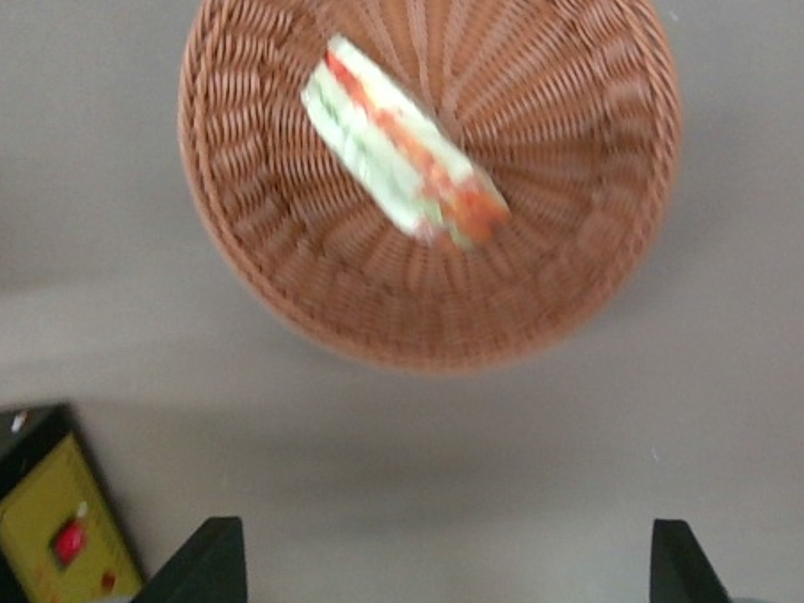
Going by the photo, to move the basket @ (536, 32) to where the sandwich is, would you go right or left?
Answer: left
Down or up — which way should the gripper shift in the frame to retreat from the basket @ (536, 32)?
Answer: down
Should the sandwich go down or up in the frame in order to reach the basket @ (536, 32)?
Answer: up
